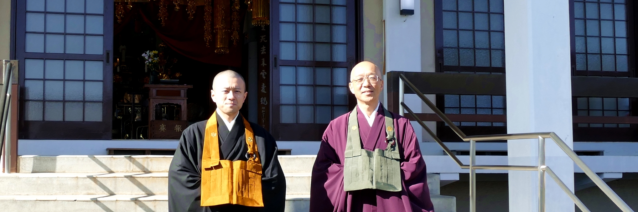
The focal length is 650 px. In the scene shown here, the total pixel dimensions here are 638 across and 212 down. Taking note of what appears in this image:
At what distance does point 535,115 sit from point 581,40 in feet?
11.5

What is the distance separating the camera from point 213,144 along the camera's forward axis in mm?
2960

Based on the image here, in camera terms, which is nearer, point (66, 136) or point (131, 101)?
point (66, 136)

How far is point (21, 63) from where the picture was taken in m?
5.99

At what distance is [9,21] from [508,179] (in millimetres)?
4591

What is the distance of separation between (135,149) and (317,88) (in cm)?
195

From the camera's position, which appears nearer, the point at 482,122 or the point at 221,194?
the point at 221,194

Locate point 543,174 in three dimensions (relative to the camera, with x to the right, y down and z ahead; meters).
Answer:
(1.29, 0.40, 3.75)

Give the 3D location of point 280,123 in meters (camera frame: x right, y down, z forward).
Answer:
(-0.39, 0.18, 6.58)

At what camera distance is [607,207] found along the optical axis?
6.75 metres

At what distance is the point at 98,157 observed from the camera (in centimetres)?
486

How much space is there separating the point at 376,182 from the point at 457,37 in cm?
423

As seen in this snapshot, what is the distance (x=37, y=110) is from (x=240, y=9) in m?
4.06

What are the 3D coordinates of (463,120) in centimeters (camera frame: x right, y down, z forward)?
(130, 13, 589)

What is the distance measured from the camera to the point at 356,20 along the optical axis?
6.78m

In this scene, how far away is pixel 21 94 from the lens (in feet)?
19.6

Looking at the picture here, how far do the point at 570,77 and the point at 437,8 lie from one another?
8.67ft

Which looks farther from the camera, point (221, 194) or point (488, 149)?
point (488, 149)

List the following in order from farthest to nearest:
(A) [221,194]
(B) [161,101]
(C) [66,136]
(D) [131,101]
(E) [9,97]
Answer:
(D) [131,101] > (B) [161,101] > (C) [66,136] > (E) [9,97] > (A) [221,194]

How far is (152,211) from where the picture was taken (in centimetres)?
420

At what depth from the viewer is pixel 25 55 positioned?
19.7 ft

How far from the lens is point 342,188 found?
124 inches

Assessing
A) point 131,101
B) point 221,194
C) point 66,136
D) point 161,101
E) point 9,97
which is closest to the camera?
point 221,194
